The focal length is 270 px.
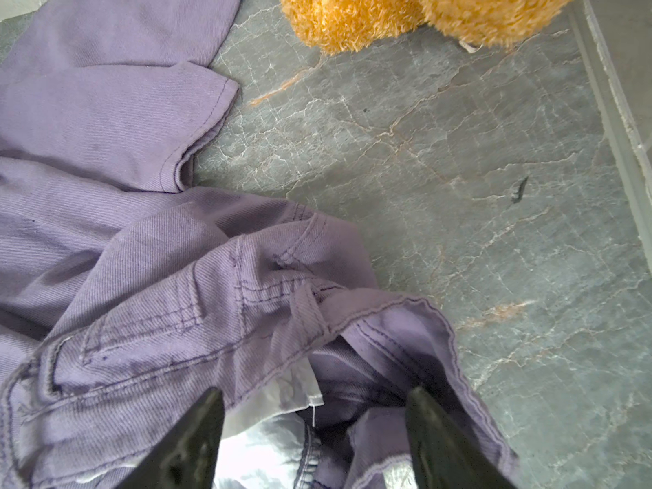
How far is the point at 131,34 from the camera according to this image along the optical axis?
0.904 feet

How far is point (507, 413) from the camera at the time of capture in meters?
0.201

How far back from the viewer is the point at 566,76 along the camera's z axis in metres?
0.236

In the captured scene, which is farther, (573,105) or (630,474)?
(573,105)

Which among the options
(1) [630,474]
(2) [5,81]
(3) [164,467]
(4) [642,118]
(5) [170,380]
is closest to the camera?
(3) [164,467]

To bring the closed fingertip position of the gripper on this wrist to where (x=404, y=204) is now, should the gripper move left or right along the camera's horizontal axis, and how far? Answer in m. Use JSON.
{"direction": "right", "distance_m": 0.067}

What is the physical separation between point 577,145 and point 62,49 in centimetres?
48.8

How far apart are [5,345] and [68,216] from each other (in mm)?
101

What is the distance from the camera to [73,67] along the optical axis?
0.880 feet

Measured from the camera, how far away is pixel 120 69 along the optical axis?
25.0 cm

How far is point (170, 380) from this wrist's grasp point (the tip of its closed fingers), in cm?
8.4

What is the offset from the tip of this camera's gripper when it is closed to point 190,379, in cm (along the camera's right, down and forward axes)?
(-6.5, 1.1, 3.8)

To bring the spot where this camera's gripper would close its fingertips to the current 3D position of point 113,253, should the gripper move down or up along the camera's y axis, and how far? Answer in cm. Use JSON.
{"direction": "up", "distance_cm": 4.6}

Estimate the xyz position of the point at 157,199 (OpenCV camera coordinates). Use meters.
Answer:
(-0.144, -0.035, 0.229)

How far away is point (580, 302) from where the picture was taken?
0.682ft

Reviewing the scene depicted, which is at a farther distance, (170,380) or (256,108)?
(256,108)

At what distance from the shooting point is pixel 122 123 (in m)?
0.241

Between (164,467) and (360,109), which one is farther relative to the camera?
(360,109)

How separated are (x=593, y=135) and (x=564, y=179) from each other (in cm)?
4.2

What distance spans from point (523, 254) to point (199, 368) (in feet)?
0.778

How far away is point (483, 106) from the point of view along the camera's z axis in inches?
9.39

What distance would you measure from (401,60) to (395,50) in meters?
0.012

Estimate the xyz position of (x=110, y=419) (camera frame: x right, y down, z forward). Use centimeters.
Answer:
(-10.1, 7.7, 12.5)

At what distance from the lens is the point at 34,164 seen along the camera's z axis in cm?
23.3

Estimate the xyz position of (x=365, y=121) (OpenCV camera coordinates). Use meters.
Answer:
(0.035, -0.102, 0.246)

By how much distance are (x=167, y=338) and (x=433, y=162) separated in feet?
0.740

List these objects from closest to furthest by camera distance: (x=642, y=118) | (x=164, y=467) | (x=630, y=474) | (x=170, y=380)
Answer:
1. (x=164, y=467)
2. (x=170, y=380)
3. (x=630, y=474)
4. (x=642, y=118)
